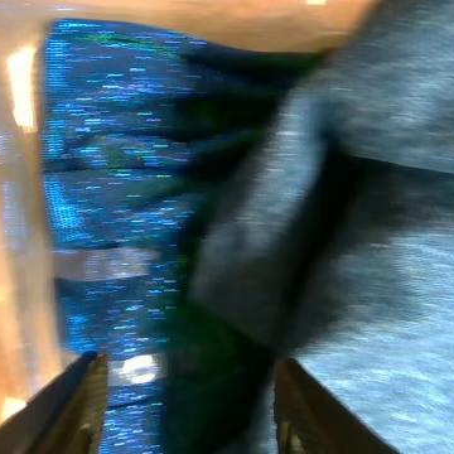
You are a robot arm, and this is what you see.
Question: To point my fingers straight at the denim near (395, 257), up or down in my image?
Answer: Up

Question: camera to the denim near (395, 257) distance pls
Round it. Say it as you would aloud.
Answer: Ten centimetres

Question: By how much, and which way, is the denim near (395, 257) off to the side of the gripper? Round it. Say it as you would aloud.
Answer: Five centimetres to the right

